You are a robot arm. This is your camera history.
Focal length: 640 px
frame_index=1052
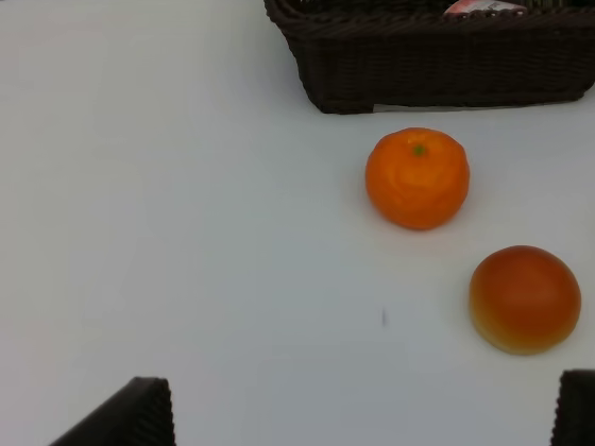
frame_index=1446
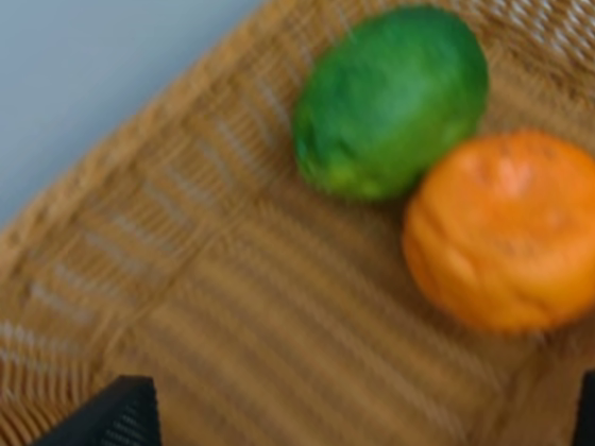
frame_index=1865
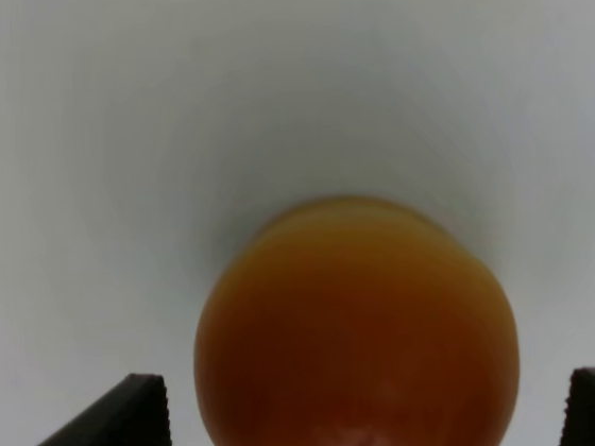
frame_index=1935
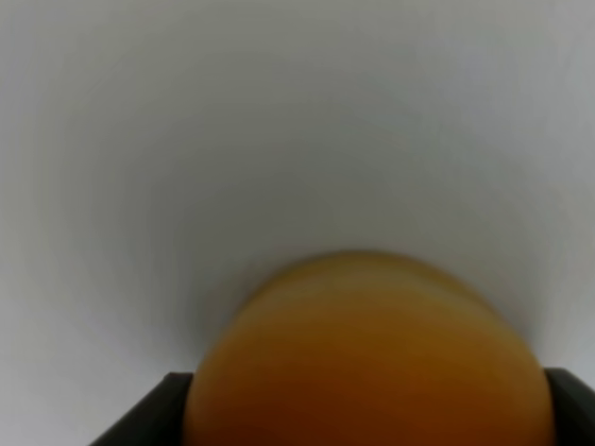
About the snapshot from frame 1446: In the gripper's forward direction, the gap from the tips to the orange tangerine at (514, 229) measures 8.5 centimetres.
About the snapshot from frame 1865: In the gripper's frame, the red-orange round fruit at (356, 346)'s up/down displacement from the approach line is 1.4 centimetres up.
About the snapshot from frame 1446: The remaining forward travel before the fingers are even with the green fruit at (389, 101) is 11.1 centimetres.
